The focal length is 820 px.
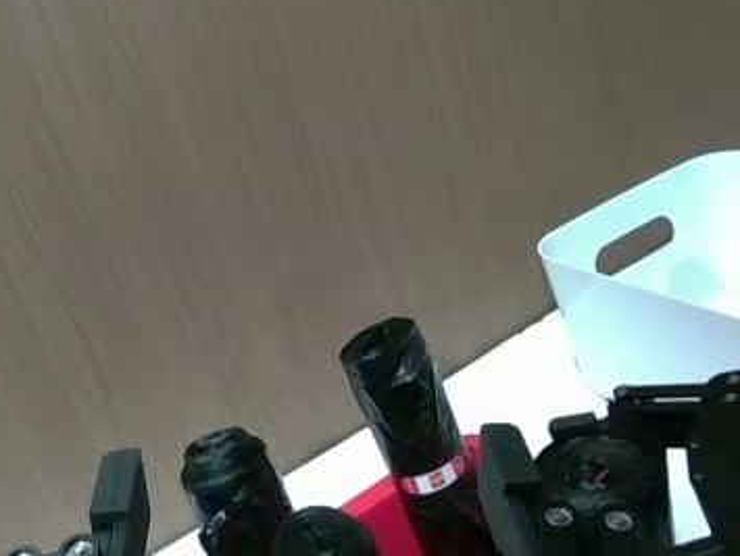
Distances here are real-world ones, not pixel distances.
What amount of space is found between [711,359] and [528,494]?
0.343m

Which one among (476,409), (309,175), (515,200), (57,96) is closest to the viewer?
(57,96)

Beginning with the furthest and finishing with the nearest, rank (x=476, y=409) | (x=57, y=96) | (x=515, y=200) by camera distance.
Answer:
(x=515, y=200) > (x=476, y=409) > (x=57, y=96)

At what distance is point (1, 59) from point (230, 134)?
0.155 metres

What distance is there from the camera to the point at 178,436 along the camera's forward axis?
0.571 meters

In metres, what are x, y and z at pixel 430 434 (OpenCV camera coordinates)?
(0.028, 0.075, 0.416)

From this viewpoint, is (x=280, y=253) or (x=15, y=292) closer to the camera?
(x=15, y=292)

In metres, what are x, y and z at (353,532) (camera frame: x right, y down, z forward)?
(-0.007, 0.088, 0.296)

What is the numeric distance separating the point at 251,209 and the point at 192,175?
0.049 meters

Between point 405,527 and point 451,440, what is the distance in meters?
0.077

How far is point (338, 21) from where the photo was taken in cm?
56.8

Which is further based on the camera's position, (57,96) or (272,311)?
(272,311)

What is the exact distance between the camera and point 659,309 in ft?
1.605

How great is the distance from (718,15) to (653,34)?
85mm

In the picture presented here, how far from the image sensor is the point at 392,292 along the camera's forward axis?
0.643 meters

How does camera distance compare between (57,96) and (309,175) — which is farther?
(309,175)

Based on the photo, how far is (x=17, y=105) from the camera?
1.533ft

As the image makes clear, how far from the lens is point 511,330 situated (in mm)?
714

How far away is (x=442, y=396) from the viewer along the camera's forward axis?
0.424 meters

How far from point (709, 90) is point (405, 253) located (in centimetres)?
35.3

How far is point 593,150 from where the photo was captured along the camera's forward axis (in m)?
0.720

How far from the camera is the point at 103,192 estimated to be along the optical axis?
50.7 centimetres

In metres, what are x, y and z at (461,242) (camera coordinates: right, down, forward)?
(0.072, -0.029, 0.667)
